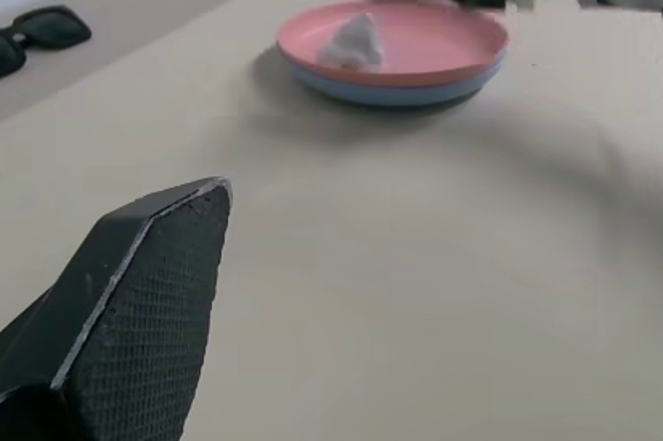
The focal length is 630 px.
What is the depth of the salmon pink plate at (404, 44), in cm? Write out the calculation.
Actual size: about 18.8 cm
Endpoints: (278, 44), (506, 44)
Size in pixels = 506 - 278 = 228 px
Distance from the camera = focal length * actual size / size in pixels = 630 * 18.8 / 228 = 51.9 cm
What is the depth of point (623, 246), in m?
0.34
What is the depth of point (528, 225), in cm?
35.6
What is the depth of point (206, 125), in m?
0.45
